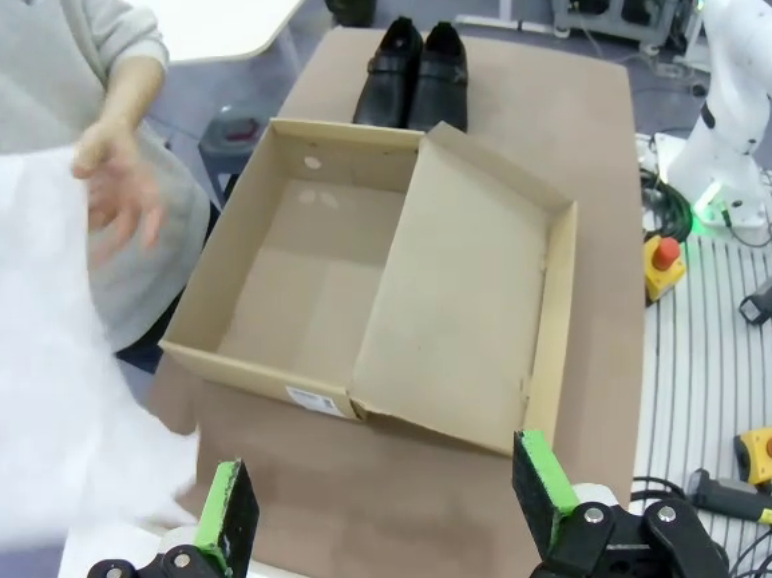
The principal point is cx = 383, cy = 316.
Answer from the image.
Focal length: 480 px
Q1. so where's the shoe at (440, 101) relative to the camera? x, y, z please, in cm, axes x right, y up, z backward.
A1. (8.6, 32.0, -66.5)

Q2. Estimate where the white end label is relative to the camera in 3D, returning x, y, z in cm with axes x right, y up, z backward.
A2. (-5.8, -8.8, -49.1)

